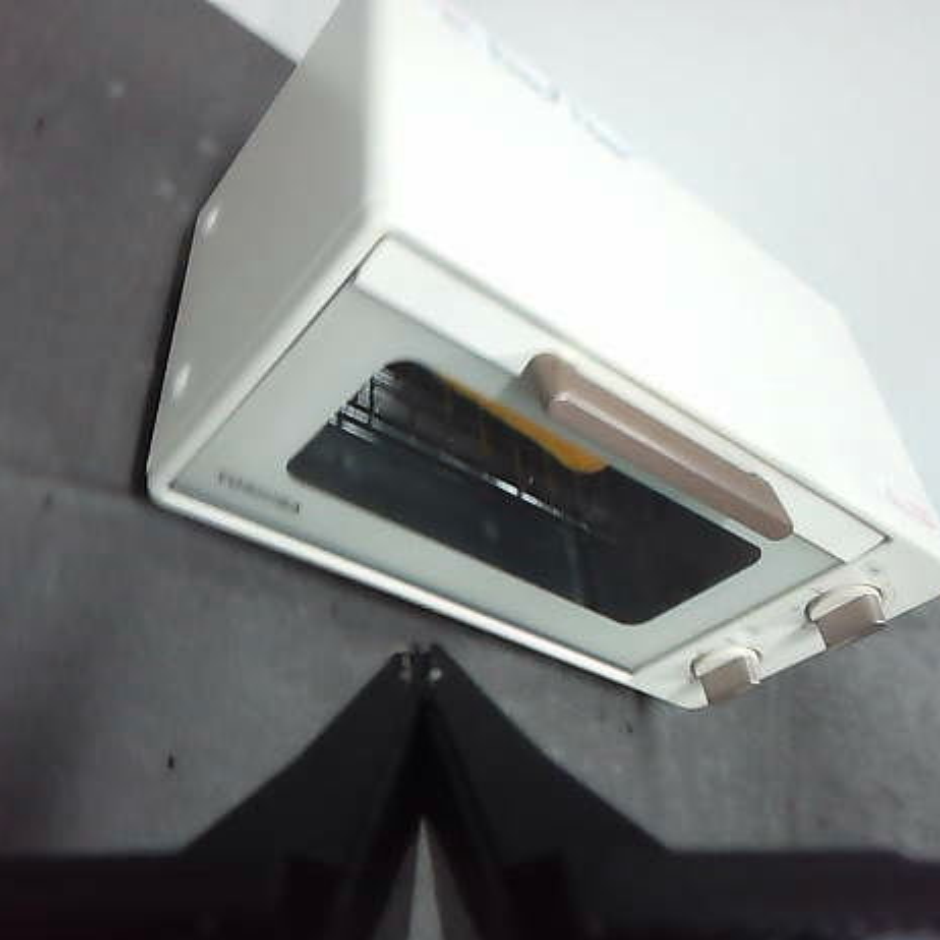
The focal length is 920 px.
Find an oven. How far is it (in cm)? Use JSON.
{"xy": [568, 245], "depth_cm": 36.2}
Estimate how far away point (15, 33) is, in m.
0.55
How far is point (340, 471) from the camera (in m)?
0.39
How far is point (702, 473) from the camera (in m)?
0.35
